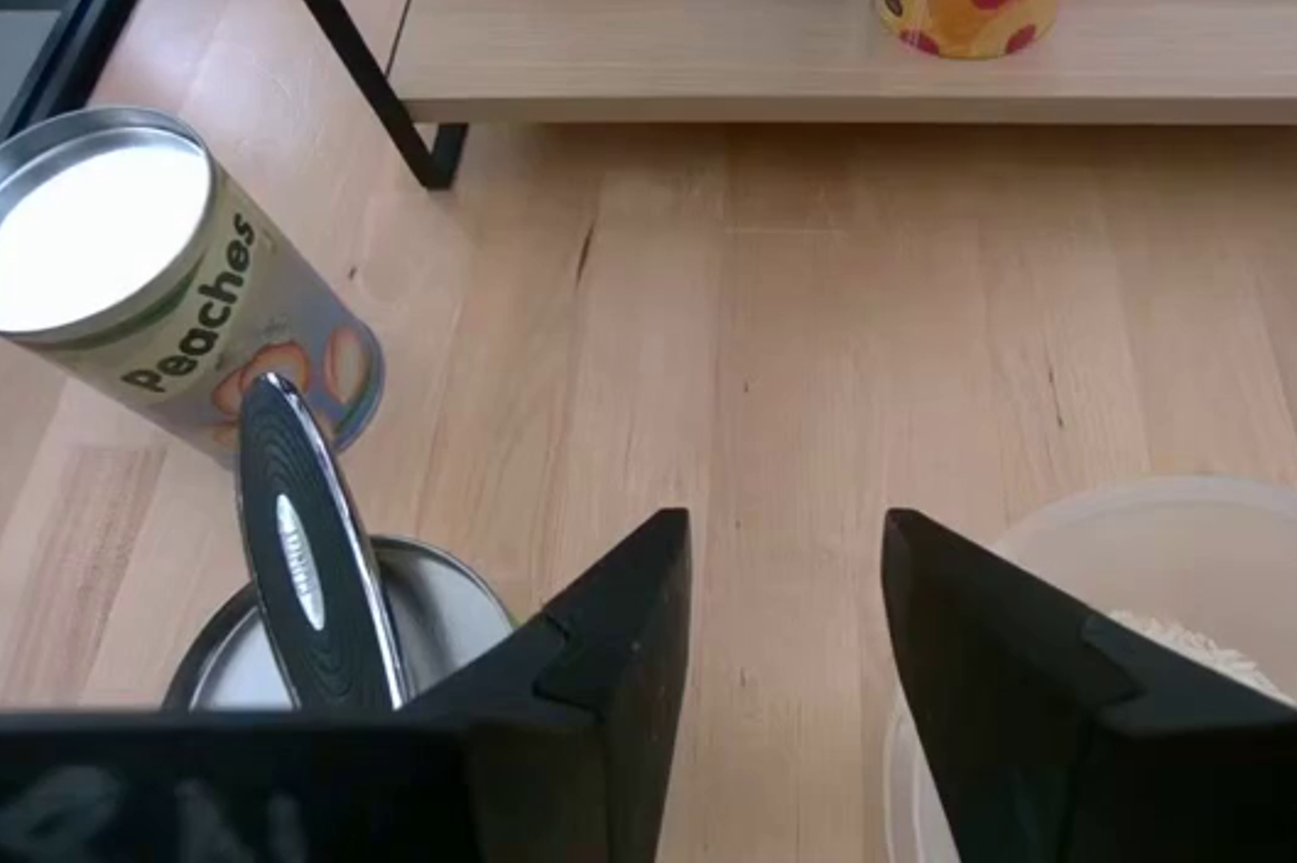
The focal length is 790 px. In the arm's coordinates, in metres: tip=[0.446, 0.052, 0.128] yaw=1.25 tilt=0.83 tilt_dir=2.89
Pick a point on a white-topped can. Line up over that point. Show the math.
White-topped can: pixel (116, 261)
Where the gripper would land: (797, 695)
Gap right in the image ≈ -0.158 m
Gap up in the image ≈ 0.085 m
Image right, in the arm's axes = (cos(yaw), sin(yaw)) = (cos(1.25), sin(1.25)) = (0.315, 0.949)
Image up, in the arm's axes = (-sin(yaw), cos(yaw)) = (-0.949, 0.315)
Move = gap right × image right + gap up × image up = -0.158 × (0.315, 0.949) + 0.085 × (-0.949, 0.315) = (-0.130, -0.123) m
Goal = tip + move = (0.446, 0.052) + (-0.130, -0.123) = (0.316, -0.071) m
Length of the move = √((-0.130)² + (-0.123)²) = 0.179 m
Lined up to begin with (within 0.02 m)? 0.179 ≥ 0.02, so no
